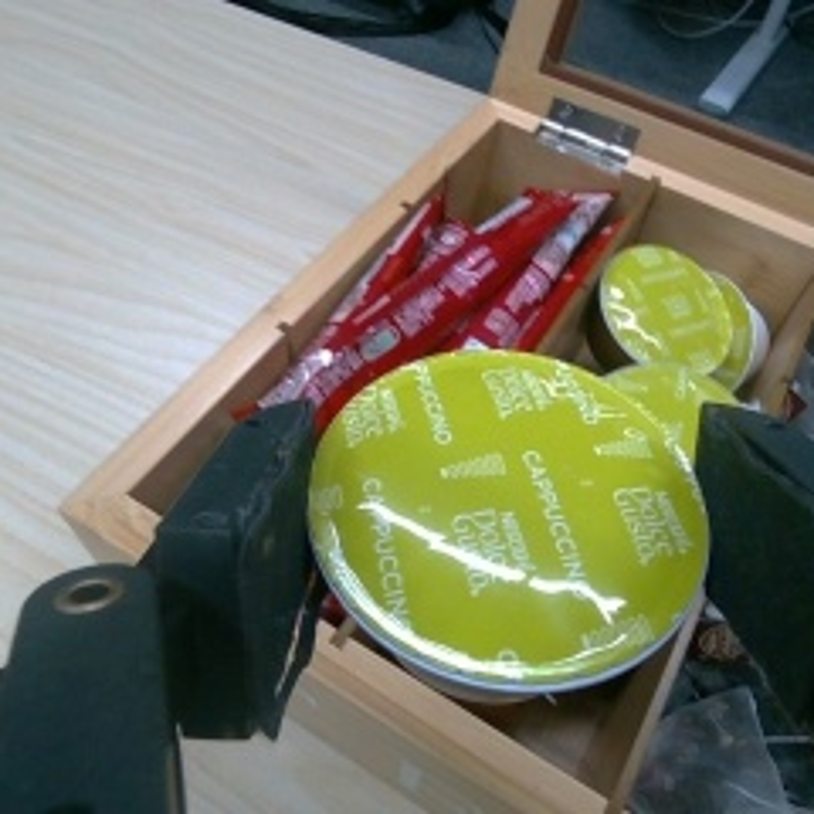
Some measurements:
Operator: Please report the distance between the lens and the wooden box.
Robot: Approx. 0.278 m.
Operator: how wide the glossy yellow-green foil lid at pixel (510, 527) is?
Robot: Approx. 0.045 m.
Operator: How far from the camera would you say the glossy yellow-green foil lid at pixel (510, 527) is?
Robot: Approx. 0.081 m.
